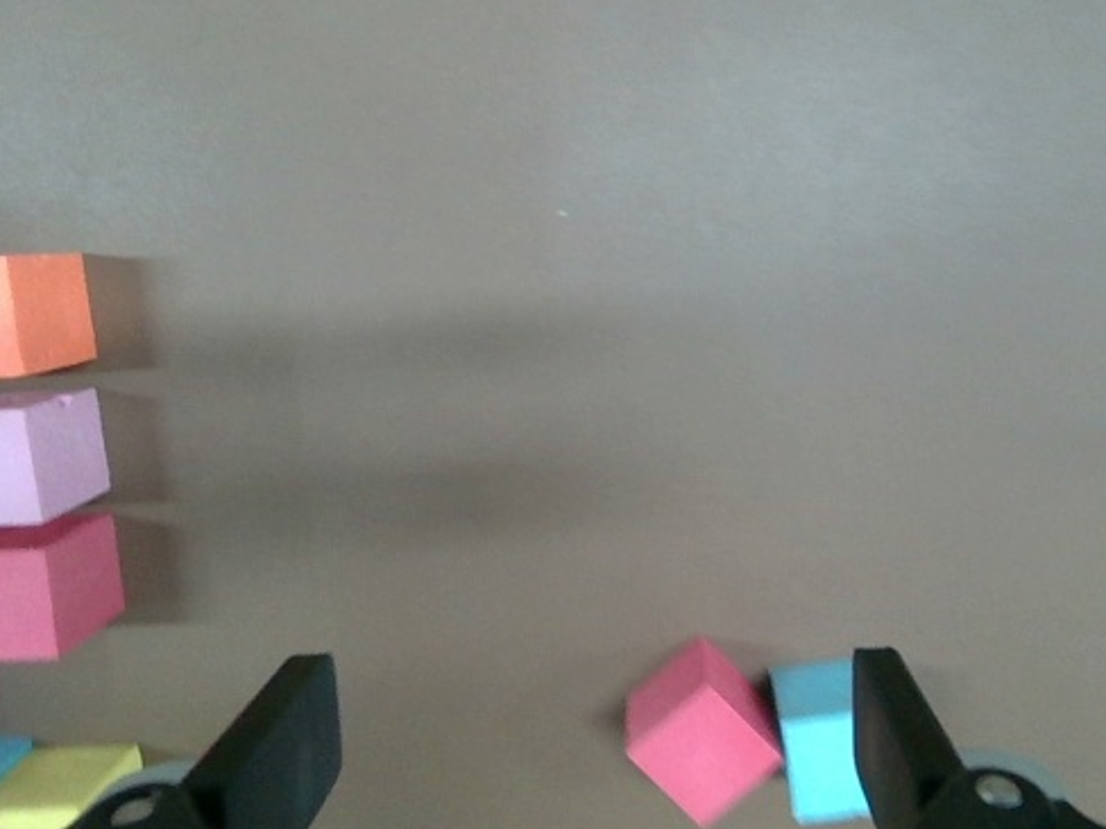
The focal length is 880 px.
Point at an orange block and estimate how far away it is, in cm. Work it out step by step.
Position in the image: (3, 315)
Edges: (2, 258), (12, 377)
Size in pixels = √((12 - 2)² + (377 - 258)²) = 119 px
Actual size ≈ 5.8 cm
Depth = focal length · actual size / size in pixels = 880 · 5.8 / 119 = 42.9 cm
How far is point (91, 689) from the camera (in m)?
0.514
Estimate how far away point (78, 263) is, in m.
0.472
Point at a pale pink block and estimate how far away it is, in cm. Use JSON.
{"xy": [12, 458], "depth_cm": 43.0}
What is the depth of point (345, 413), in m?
0.491
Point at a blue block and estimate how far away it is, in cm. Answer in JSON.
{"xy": [814, 691], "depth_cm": 48.8}
